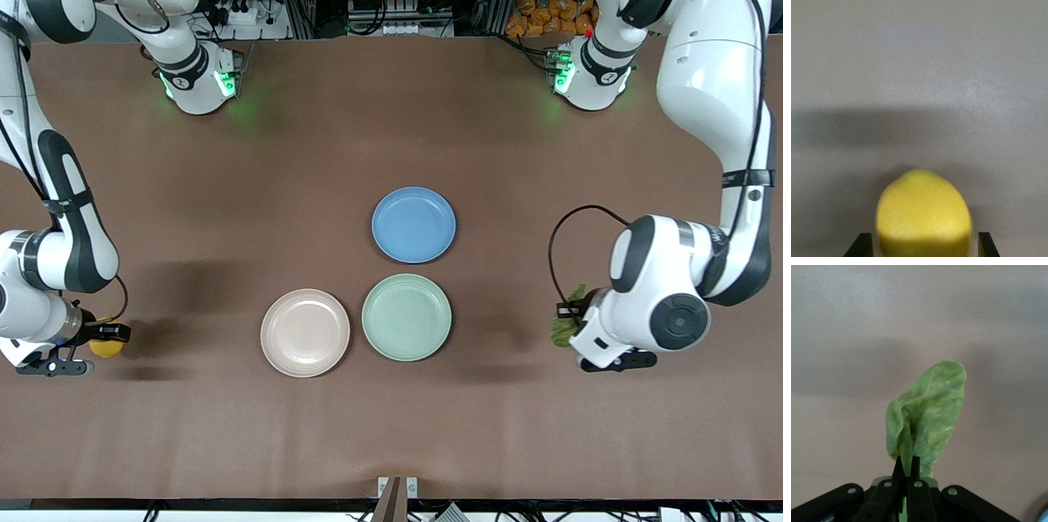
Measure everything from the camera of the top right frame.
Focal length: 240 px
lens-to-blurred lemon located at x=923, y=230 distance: 5.3 in
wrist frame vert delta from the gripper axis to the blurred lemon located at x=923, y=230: Up 0.8 in
